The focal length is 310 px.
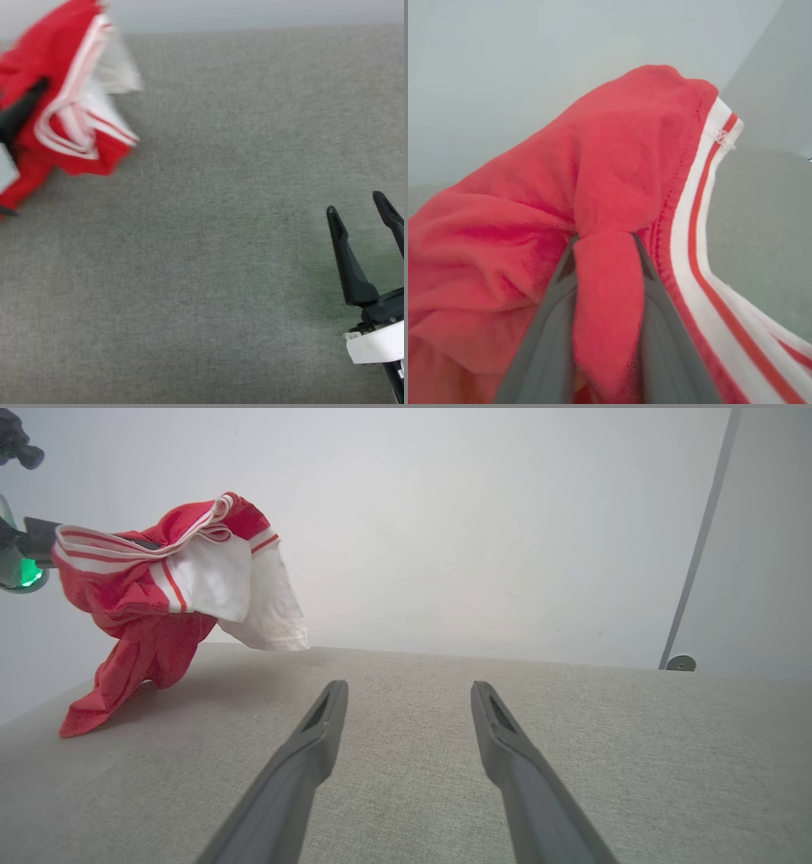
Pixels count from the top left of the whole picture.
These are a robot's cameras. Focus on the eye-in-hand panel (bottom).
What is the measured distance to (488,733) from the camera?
8.4cm

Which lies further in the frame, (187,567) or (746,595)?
(746,595)

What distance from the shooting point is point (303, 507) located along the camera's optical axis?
1.932ft

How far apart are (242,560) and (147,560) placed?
73 millimetres

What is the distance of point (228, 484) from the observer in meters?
0.61

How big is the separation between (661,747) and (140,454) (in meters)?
0.97

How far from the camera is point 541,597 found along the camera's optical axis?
1.769 feet

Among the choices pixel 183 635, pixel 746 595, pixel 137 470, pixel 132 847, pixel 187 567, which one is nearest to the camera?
pixel 132 847

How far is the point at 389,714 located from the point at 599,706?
7.58 inches

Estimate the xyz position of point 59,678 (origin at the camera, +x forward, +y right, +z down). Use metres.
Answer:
(0.830, -0.957, 0.128)

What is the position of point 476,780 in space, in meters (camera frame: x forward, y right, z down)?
(0.219, 0.051, 0.103)

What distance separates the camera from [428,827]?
0.631ft

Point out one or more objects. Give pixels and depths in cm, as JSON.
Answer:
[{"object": "garment", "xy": [152, 591], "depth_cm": 25.7}]

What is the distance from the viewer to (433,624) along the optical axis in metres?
0.61

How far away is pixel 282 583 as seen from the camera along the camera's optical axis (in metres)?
0.34

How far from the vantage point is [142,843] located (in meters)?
0.20

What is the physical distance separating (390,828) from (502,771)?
149 millimetres

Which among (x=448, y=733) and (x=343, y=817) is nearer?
(x=343, y=817)
